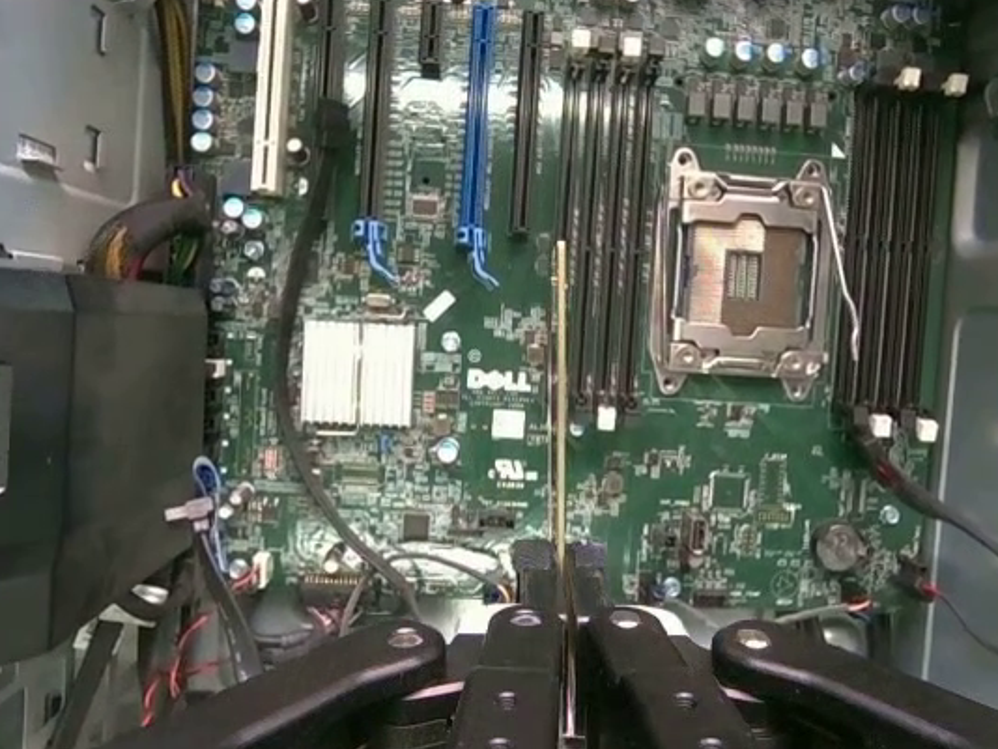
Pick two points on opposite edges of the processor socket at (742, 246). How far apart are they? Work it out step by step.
True span ≈ 8.3 cm
Edges: (737, 373), (745, 176)
Span in the image = √((745 - 737)² + (373 - 176)²) = 197 px
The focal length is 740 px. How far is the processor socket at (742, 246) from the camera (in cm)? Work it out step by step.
Depth = focal length · true span / span in the image = 740 · 8.3 / 197 = 31.2 cm
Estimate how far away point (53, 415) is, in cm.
18.2
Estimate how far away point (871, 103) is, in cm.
31.0
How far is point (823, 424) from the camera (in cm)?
31.8
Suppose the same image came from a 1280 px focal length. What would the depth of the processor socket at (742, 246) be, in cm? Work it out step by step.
Depth = focal length · true span / span in the image = 1280 · 8.3 / 197 = 53.9 cm
